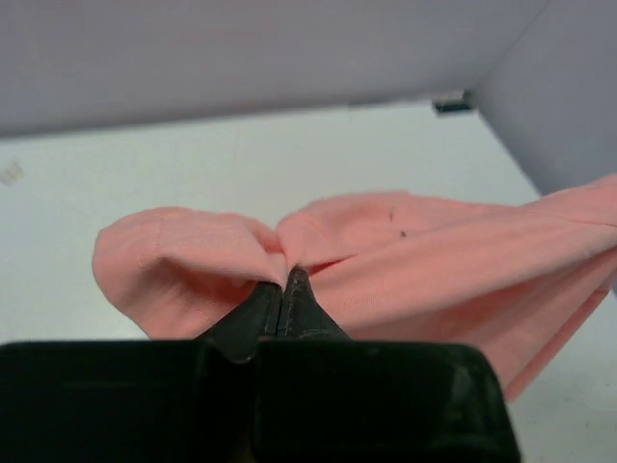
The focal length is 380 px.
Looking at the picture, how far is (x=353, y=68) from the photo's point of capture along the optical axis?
24.84 inches

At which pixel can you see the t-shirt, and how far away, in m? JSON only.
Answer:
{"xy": [464, 260], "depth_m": 0.171}

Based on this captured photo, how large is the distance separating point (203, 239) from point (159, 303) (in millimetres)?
34

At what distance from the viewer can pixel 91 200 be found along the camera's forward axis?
44.8cm

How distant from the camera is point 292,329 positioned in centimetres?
8.7

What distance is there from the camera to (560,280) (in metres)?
0.204

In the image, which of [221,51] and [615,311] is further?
[615,311]

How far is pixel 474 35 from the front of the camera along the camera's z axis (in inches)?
27.06

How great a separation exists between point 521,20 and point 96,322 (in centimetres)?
85.6

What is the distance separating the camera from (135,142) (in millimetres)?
505

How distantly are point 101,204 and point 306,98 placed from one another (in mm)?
375

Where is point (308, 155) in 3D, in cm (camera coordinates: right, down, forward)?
(1.0, -12.2, 58.3)

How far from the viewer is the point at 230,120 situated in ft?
1.884

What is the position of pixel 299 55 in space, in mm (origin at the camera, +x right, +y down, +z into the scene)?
(-3, -267, 561)

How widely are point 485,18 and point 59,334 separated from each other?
2.605ft

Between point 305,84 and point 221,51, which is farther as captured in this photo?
point 305,84

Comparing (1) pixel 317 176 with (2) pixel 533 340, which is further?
(1) pixel 317 176

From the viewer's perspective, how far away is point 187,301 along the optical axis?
150mm
